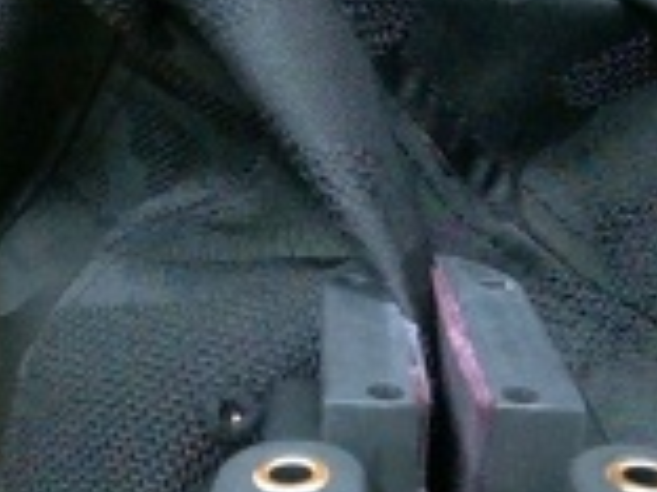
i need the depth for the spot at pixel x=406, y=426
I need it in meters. Roughly 0.077 meters from the viewpoint.
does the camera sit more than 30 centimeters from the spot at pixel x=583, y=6 no
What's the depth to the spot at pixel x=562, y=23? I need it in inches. The camera is 5.2 inches from the spot at pixel x=562, y=23.
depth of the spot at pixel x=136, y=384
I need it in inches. The depth is 3.7 inches.
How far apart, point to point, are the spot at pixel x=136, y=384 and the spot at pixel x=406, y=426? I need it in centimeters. Somewhere around 3.2 centimeters.
